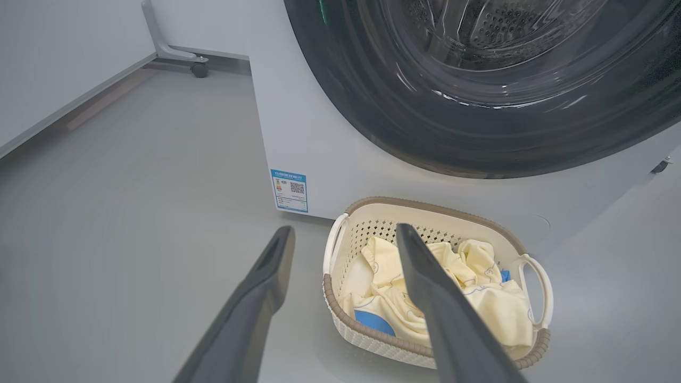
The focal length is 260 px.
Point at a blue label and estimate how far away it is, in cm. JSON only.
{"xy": [289, 190], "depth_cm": 47.8}
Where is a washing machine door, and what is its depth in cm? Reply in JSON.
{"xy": [478, 117], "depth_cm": 30.0}
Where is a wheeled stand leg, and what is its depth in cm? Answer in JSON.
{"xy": [181, 53], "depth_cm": 94.2}
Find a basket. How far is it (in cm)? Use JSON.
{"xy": [426, 209], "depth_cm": 42.2}
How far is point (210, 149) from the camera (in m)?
0.674
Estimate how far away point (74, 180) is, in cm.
57.4
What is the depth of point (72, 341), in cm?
36.6
